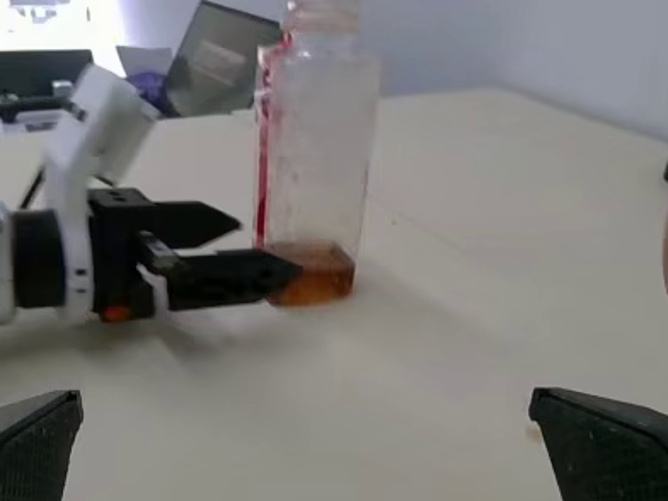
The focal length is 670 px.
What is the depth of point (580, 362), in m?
0.327
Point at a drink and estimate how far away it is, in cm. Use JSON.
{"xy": [326, 280], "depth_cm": 37.2}
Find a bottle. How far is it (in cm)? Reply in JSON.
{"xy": [319, 84], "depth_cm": 32.9}
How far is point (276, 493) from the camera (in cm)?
25.2
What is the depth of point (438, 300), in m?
0.380
